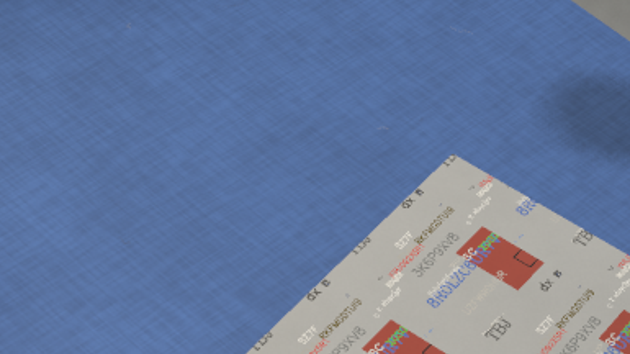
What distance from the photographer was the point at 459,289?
0.695m

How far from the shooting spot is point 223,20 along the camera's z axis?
78.6cm

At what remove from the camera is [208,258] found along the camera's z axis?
708mm

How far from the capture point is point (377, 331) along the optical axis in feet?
2.226

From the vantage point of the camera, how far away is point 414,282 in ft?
2.278
